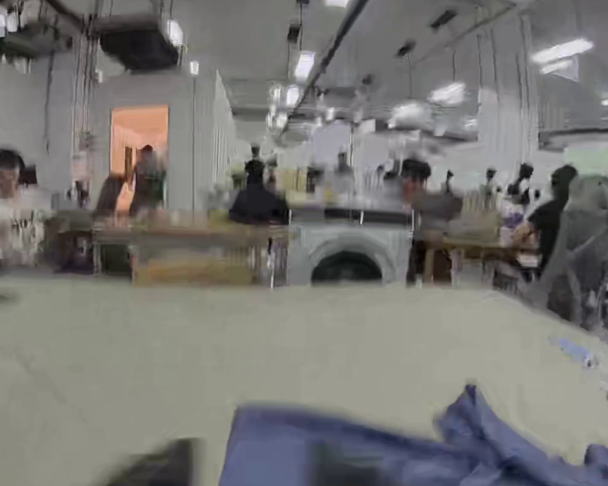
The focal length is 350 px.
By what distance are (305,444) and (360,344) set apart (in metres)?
0.301

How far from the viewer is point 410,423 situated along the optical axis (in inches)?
15.94

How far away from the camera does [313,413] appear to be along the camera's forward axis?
0.391 m

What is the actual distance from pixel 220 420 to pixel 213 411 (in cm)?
2.0

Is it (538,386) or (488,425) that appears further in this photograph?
(538,386)

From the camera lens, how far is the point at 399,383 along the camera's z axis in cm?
50.3

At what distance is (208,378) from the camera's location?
1.480 feet

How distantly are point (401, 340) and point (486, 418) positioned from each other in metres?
0.286

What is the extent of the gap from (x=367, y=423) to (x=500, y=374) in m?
0.321

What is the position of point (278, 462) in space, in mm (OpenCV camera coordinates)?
(-20, 229, 315)

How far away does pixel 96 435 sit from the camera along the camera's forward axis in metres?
0.302

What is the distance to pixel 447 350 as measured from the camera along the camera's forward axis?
2.061 feet

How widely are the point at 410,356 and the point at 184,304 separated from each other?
473 mm

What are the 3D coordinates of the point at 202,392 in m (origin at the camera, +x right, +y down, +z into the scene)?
(-0.132, 0.200, 0.418)

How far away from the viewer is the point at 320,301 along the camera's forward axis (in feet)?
2.706

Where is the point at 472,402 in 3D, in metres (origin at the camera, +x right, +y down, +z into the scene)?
(0.239, 0.207, 0.414)

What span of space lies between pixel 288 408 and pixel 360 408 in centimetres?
10.2

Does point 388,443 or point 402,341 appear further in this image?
point 402,341

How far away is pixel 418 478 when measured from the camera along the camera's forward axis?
30.1 cm

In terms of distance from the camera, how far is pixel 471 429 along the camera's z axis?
0.374 metres

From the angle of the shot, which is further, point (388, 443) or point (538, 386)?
point (538, 386)
